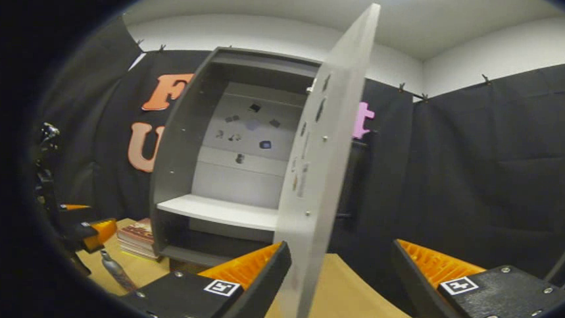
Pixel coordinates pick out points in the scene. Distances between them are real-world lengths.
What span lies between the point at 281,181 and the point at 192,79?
1.955 feet

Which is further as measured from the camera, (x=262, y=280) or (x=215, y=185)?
(x=215, y=185)

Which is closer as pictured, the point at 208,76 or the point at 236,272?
the point at 236,272

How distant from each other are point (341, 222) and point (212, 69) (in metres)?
1.06

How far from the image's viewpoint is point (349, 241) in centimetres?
101.1

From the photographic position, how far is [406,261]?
9.0 cm

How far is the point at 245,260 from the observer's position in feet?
0.37

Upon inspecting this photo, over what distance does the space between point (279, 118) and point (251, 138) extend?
0.506 feet

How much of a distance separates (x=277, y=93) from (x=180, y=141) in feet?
1.62

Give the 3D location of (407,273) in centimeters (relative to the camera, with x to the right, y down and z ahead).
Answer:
(7.3, 8.2, 8.6)

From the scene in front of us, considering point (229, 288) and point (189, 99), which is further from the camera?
point (189, 99)

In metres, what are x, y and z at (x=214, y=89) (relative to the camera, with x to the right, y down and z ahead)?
(-0.297, -0.314, 0.712)

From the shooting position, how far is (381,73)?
4.697 feet

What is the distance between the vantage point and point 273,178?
85.0cm

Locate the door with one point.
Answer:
(325, 184)

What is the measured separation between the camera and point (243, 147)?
0.85 meters

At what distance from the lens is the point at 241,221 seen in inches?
20.77

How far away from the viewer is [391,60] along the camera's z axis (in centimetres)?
146.7
